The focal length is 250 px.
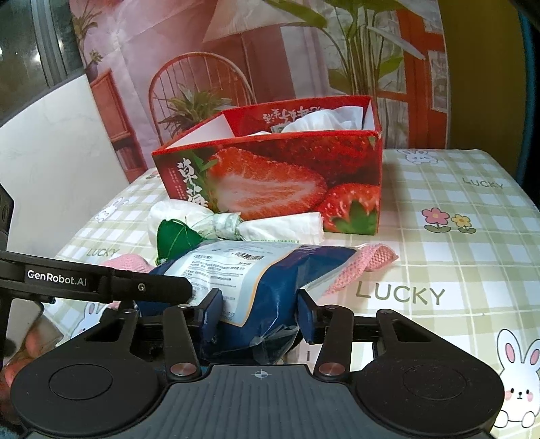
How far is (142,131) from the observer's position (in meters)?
0.830

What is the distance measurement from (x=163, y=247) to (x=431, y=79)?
24.59 inches

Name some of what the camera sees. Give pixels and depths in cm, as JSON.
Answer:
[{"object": "checked bench", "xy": [456, 270], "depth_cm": 20.6}]

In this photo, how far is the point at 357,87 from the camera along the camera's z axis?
483mm

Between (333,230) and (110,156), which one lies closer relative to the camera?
(333,230)

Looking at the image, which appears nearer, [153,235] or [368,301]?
[368,301]

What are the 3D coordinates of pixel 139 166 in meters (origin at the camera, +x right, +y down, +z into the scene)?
(-0.503, -0.290, 0.959)

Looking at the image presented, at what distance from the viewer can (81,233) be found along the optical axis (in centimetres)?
49.1

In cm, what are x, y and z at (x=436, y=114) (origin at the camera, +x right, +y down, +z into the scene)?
(41.6, -28.1, 42.8)

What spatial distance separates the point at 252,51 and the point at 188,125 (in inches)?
13.10

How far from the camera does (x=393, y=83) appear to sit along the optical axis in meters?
0.434

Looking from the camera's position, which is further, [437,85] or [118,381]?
[437,85]

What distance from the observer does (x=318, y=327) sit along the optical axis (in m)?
0.094

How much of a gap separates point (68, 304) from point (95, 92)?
92.5 cm

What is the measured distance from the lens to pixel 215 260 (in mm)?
163

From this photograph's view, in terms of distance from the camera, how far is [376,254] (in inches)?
9.06

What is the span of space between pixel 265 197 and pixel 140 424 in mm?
283

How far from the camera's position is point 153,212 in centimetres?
33.2
